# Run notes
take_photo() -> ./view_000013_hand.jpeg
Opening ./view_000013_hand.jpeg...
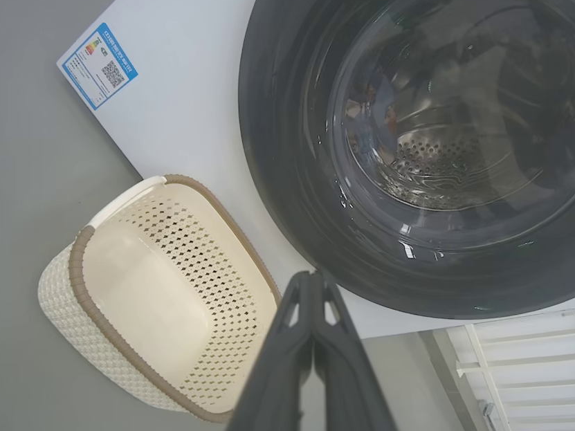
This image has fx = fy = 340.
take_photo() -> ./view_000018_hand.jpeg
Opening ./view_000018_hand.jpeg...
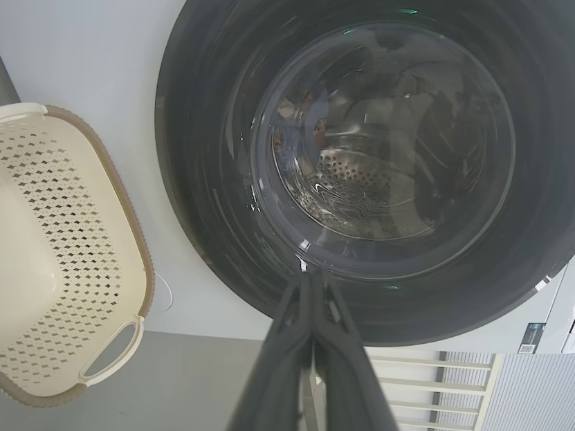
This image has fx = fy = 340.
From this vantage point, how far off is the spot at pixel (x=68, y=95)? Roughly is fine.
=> 419 millimeters
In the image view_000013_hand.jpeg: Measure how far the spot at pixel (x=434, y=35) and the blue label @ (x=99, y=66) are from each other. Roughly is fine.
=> 406 millimeters
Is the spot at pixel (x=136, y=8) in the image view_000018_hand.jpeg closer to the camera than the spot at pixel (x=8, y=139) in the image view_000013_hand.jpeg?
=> yes
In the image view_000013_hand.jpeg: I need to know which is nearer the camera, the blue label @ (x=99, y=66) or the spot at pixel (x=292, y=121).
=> the spot at pixel (x=292, y=121)
